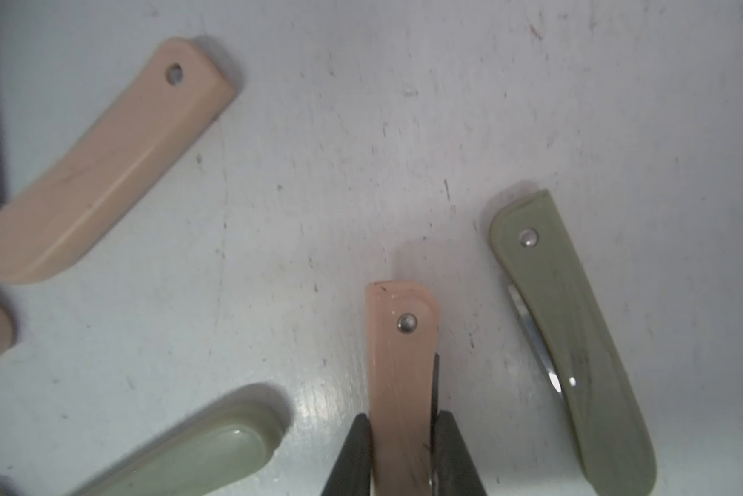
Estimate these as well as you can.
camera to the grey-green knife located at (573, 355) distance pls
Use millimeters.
85
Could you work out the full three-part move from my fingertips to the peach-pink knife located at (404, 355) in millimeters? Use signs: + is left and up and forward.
[-3, +28, +2]
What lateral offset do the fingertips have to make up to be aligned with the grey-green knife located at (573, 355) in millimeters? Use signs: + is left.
-54
